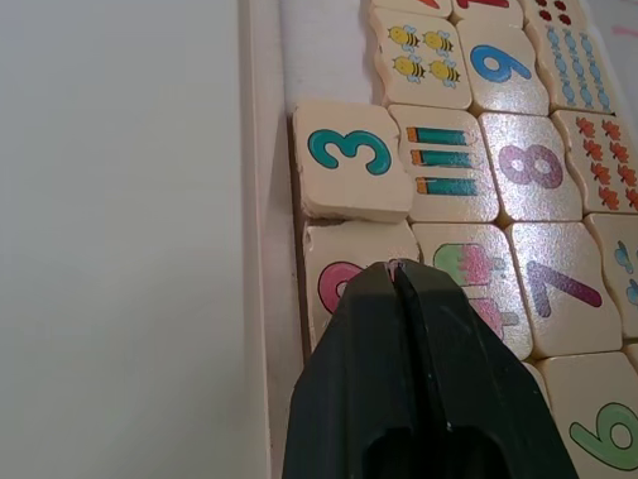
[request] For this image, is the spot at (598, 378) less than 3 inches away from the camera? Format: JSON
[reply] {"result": false}
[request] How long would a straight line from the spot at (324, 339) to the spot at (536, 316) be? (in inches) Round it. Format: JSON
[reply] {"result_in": 3}
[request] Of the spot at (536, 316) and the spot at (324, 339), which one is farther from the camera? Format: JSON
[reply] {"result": "spot at (536, 316)"}
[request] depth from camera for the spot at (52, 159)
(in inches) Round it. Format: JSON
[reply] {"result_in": 4}
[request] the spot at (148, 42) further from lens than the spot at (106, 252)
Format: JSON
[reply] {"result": true}
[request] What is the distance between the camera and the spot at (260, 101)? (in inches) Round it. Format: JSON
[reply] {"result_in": 5}
